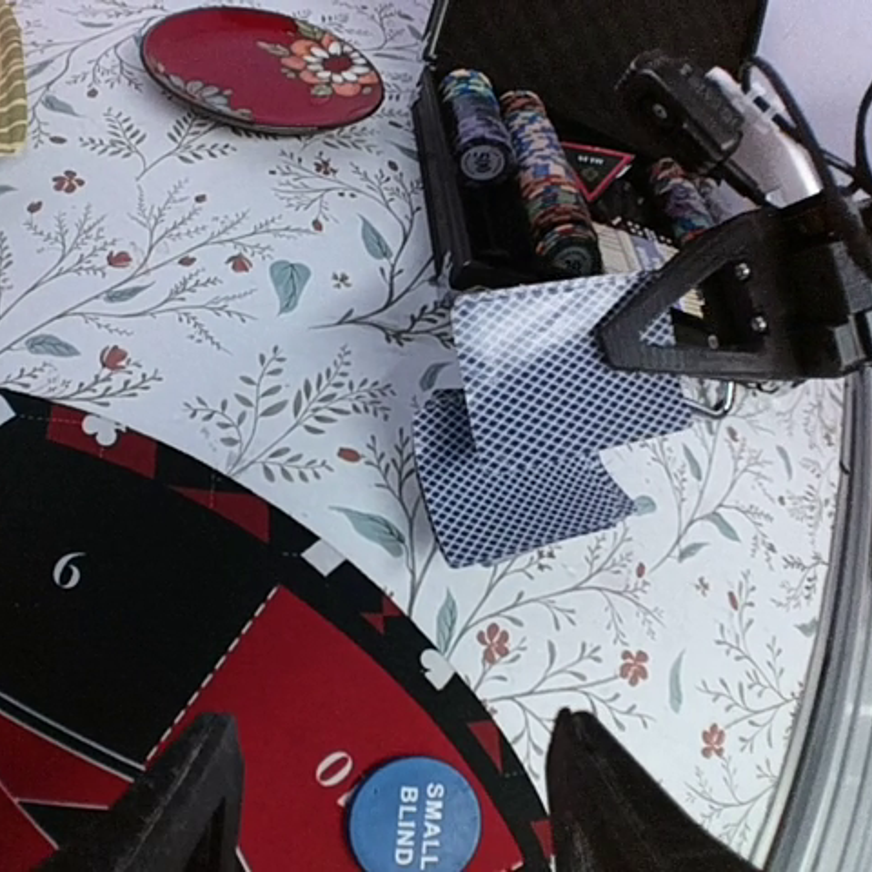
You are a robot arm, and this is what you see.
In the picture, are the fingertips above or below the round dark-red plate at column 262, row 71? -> Below.
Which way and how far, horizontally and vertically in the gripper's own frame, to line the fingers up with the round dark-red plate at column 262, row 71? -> 86 millimeters left / 145 millimeters up.
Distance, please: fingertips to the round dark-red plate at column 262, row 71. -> Roughly 387 millimeters.
